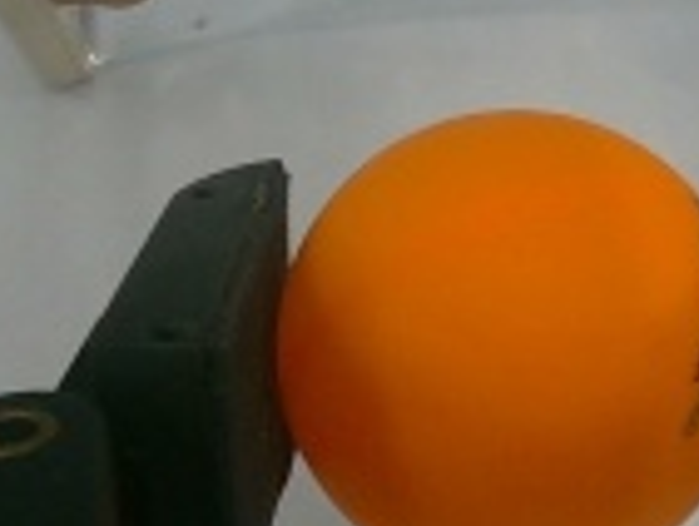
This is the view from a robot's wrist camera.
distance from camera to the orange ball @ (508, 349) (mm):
85
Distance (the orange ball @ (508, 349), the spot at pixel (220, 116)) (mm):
153
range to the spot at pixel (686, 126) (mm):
213
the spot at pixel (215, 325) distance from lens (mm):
80
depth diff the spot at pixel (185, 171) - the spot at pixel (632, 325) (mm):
141
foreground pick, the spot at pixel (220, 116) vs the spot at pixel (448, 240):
spot at pixel (448, 240)
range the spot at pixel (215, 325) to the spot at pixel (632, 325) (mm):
33
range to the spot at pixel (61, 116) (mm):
234
